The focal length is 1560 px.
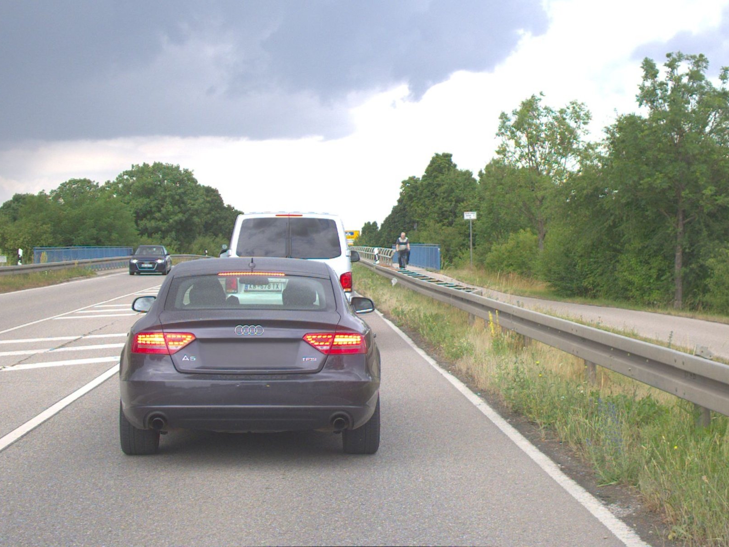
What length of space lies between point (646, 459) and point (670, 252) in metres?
29.7

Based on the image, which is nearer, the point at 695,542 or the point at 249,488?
the point at 695,542

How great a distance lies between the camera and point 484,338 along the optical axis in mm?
20981

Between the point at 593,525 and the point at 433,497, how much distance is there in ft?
4.14

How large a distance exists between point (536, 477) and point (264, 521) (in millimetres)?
2310

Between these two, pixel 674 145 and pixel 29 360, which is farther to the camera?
pixel 674 145

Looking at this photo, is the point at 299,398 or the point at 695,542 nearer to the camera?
the point at 695,542

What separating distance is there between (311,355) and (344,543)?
7.97 feet

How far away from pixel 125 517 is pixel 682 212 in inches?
1196

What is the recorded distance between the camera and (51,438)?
1206 centimetres

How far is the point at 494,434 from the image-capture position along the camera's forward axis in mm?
12537

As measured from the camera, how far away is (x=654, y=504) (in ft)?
29.6

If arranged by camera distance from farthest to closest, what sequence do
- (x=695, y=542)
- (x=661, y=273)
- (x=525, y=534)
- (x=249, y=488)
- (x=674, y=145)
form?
(x=661, y=273) → (x=674, y=145) → (x=249, y=488) → (x=525, y=534) → (x=695, y=542)

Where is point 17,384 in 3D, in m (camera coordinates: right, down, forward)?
(-3.71, 1.19, 16.71)

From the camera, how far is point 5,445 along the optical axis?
460 inches

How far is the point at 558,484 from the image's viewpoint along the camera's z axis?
32.6ft

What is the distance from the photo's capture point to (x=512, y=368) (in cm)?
1541

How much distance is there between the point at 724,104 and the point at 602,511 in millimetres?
27220

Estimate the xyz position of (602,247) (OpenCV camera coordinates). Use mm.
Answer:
(6591, -704, 43318)

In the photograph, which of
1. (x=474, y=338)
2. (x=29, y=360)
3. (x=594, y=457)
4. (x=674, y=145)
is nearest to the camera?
(x=594, y=457)

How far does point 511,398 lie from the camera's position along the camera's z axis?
1513cm

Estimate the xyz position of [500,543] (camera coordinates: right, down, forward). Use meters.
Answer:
(0.69, 1.36, 7.92)

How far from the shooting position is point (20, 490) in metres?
9.67
